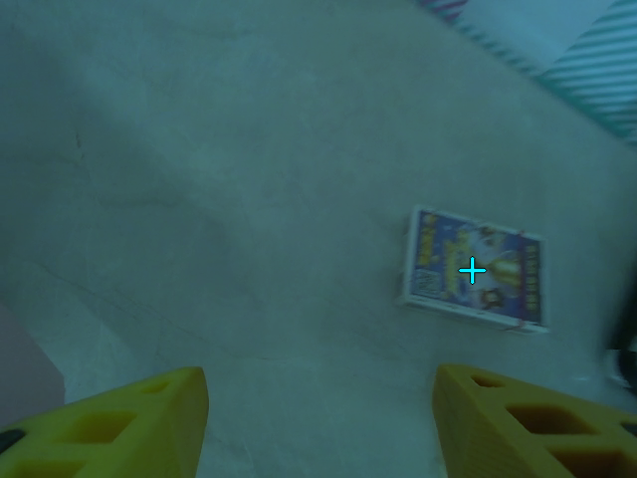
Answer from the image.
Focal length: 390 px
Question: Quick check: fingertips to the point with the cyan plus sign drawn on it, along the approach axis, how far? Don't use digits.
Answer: Thirteen centimetres

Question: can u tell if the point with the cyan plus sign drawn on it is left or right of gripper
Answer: Right

